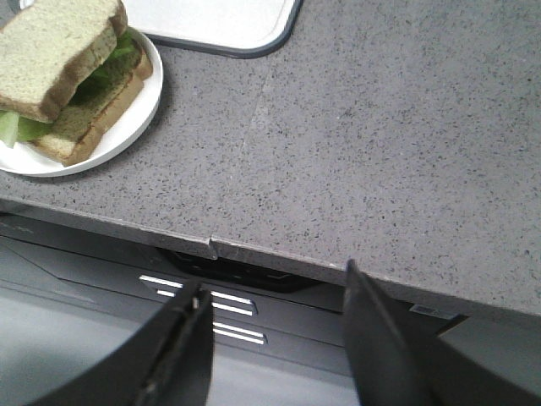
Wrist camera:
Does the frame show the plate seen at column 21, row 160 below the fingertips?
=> No.
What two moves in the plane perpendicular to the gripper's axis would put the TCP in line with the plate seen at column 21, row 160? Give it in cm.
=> Shift 21.8 cm to the left and 3.0 cm down.
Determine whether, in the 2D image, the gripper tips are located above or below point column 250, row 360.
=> In the 2D image, the gripper tips are above point column 250, row 360.
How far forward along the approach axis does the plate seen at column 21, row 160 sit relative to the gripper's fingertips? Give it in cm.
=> 25.0 cm forward.
